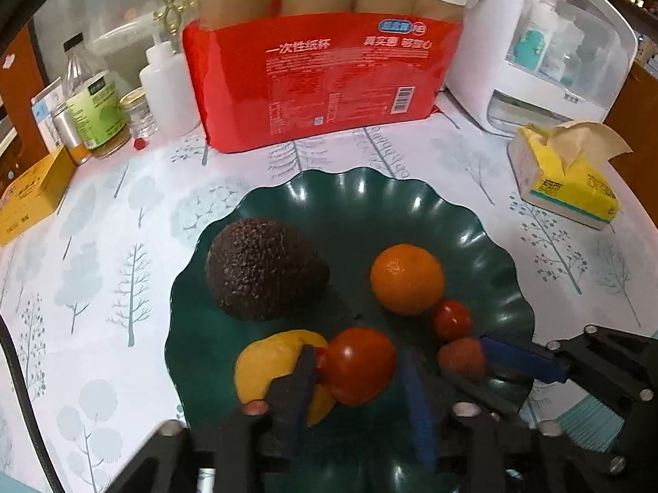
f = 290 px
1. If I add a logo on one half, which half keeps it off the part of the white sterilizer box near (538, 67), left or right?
Left
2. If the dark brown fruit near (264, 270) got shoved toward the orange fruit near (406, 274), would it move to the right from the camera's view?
Yes
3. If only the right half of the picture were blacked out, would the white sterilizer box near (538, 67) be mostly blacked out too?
Yes
